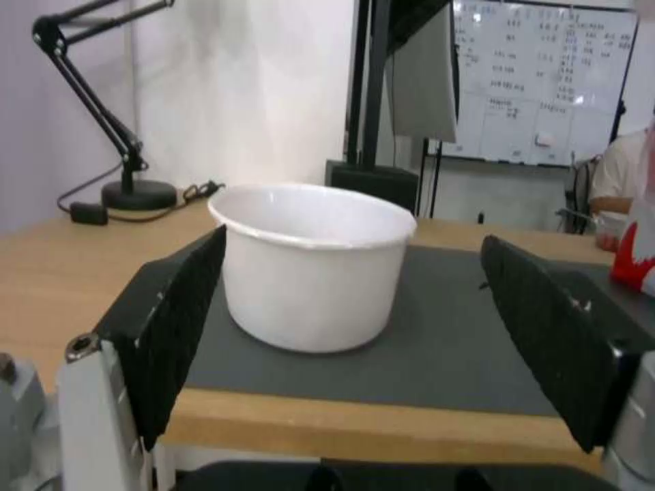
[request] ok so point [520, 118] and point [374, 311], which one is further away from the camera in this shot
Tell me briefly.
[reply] The farther one is point [520, 118].
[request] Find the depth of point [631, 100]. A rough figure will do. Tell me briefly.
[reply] About 2.8 metres.
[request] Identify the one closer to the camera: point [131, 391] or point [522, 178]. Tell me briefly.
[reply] It looks like point [131, 391] is nearer.
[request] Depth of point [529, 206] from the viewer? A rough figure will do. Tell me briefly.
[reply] Depth: 3.1 metres.
